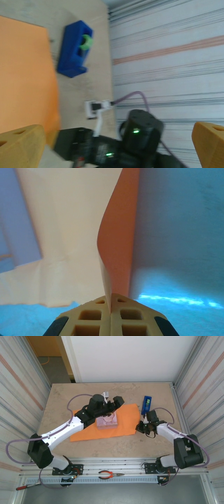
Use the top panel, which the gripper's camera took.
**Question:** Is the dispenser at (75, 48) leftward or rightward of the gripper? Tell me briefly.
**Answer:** Going by the photo, left.

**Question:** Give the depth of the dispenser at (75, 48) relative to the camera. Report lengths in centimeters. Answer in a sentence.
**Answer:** It's about 39.5 cm away.

